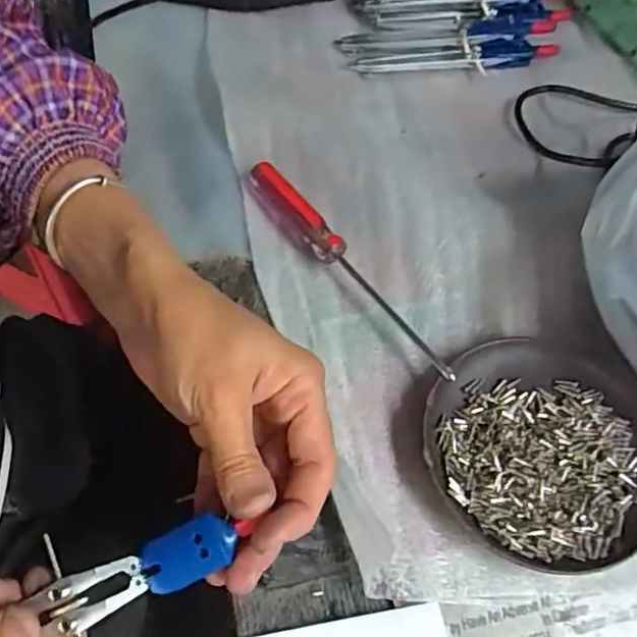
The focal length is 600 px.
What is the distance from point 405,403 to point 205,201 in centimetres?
18.4

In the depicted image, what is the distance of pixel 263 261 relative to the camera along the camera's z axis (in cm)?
37.8

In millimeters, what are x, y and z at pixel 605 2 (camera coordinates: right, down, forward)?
(217, -241, 494)

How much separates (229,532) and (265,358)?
0.072m

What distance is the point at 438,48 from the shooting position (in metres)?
0.469

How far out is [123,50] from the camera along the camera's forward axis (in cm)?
44.4

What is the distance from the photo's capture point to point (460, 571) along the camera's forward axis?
29.0 cm

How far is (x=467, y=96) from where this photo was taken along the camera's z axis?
18.07 inches

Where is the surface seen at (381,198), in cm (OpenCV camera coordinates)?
(3.7, -7.3, 37.7)

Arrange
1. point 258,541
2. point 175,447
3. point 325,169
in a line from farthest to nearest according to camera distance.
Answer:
point 175,447, point 325,169, point 258,541

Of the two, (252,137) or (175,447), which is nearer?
(252,137)

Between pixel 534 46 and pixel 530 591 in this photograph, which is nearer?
pixel 530 591

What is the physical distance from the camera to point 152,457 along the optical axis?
446 mm

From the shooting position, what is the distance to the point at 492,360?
0.334 m

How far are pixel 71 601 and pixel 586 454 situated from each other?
0.255 metres

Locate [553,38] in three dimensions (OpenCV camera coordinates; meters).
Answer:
(0.175, -0.211, 0.484)

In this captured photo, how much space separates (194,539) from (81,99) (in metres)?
0.225

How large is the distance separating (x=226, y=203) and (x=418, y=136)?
0.469 feet

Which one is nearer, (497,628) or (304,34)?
(497,628)

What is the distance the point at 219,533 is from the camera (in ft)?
0.770

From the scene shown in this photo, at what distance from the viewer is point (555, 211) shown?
15.33 inches

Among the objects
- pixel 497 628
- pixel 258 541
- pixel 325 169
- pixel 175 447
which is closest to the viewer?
pixel 258 541

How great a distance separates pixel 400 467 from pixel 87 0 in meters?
0.435
